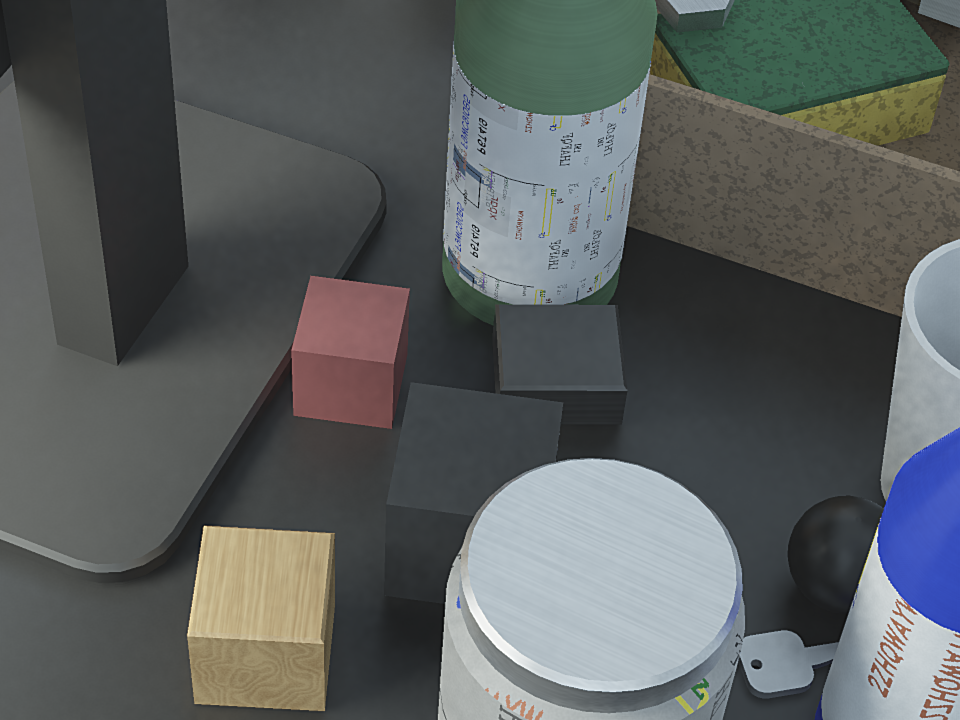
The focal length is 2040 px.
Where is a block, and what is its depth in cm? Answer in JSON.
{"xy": [262, 618], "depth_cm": 63.4}
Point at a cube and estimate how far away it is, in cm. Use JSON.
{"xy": [455, 476], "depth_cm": 66.2}
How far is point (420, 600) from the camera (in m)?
0.692
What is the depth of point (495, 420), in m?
0.678
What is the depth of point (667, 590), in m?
0.567
